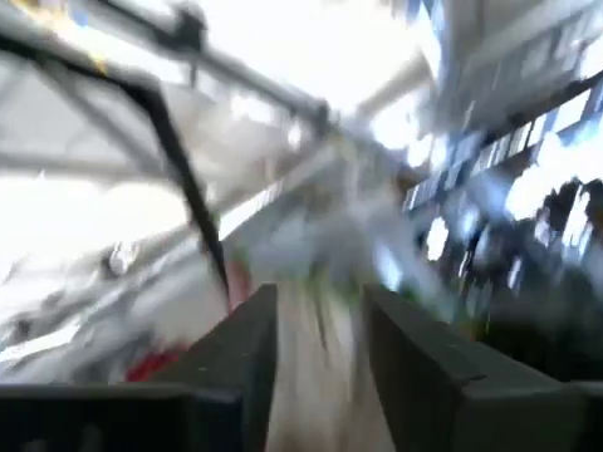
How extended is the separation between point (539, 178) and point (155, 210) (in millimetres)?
3873

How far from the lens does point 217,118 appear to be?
337.9 cm

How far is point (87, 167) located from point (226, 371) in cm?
350.8

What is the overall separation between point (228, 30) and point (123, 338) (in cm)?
377.0

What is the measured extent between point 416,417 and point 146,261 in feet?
16.400

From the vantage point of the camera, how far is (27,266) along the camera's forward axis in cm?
368.7

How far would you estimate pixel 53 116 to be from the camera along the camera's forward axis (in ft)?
8.725

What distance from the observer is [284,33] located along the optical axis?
2539mm

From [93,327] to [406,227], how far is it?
12.944ft

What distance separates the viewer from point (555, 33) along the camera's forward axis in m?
3.803

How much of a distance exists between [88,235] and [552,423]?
4.333 meters

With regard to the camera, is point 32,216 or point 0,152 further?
point 32,216

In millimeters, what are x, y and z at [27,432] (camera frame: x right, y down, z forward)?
(-24, 18, 34)

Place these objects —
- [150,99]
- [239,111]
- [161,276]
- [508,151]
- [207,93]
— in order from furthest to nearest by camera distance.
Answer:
1. [161,276]
2. [508,151]
3. [239,111]
4. [207,93]
5. [150,99]

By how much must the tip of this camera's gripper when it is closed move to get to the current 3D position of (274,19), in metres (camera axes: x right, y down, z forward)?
(-0.169, -1.253, 2.313)

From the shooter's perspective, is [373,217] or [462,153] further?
[373,217]

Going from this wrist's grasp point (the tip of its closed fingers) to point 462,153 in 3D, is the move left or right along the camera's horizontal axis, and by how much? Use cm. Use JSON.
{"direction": "right", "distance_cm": 179.2}

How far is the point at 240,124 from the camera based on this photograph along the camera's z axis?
3598 millimetres

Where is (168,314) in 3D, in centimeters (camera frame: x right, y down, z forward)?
(-158.0, 105.4, 476.6)

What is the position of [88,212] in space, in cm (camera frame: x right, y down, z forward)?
(-194.2, -12.0, 361.6)

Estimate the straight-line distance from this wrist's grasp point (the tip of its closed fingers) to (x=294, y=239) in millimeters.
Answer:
5064

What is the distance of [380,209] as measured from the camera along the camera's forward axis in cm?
515.6

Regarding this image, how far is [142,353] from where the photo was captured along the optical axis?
4595 millimetres

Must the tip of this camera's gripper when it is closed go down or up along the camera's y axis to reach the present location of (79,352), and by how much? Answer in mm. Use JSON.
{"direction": "down", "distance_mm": 1448}

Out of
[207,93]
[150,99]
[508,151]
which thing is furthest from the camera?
[508,151]

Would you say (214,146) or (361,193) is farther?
(361,193)

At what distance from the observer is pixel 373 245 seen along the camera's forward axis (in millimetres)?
4999
